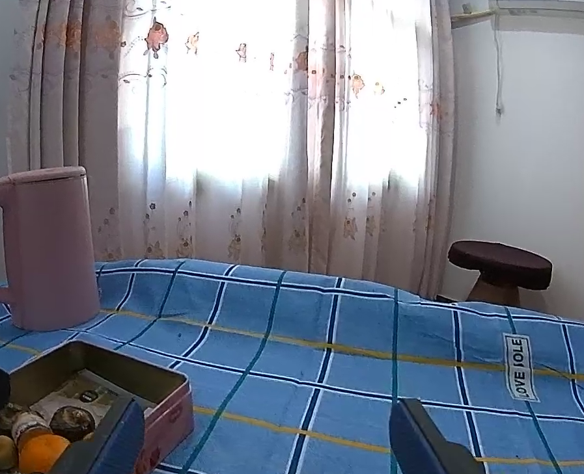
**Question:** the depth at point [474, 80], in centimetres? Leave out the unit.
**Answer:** 232.9

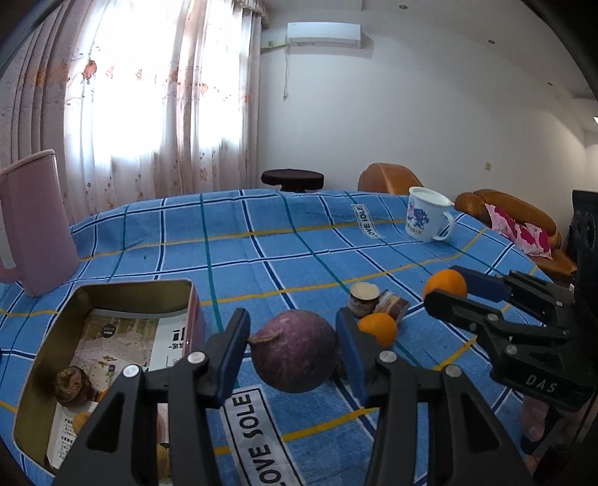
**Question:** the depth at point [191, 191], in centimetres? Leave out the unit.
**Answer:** 142.9

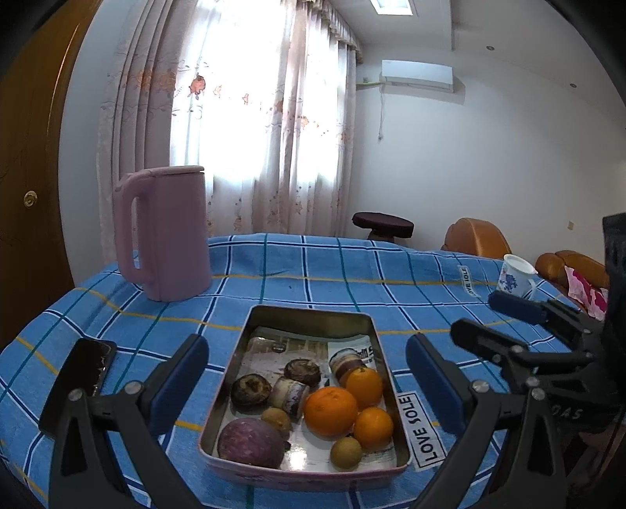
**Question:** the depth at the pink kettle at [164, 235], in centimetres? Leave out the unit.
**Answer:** 31.5

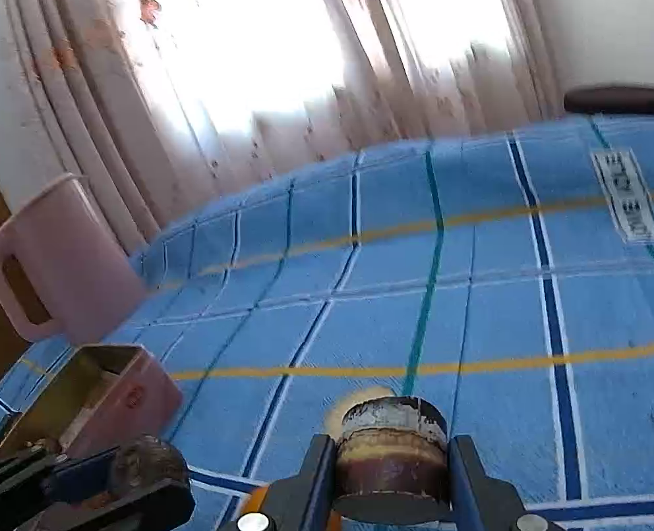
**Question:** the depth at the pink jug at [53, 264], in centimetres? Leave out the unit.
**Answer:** 44.2

